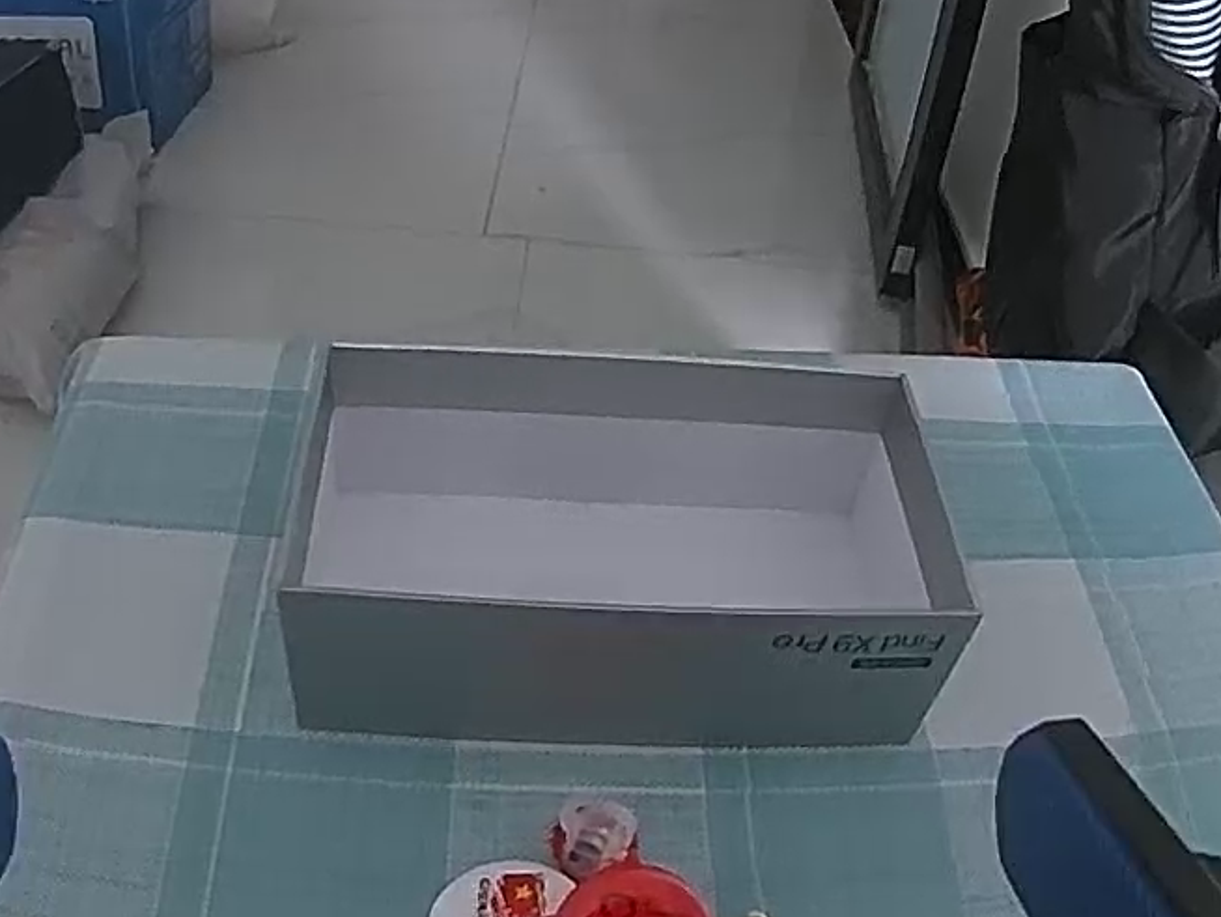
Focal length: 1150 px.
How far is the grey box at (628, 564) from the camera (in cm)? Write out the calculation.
Physical size ~ 11.6 cm
Endpoints: (621, 743), (637, 358)
Apparent size = sqrt((637 - 621)**2 + (743 - 358)**2) = 385 px
Depth = focal length * physical size / apparent size = 1150 * 11.6 / 385 = 34.6 cm
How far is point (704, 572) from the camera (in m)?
0.36
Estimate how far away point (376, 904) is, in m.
0.28
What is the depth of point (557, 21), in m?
1.79
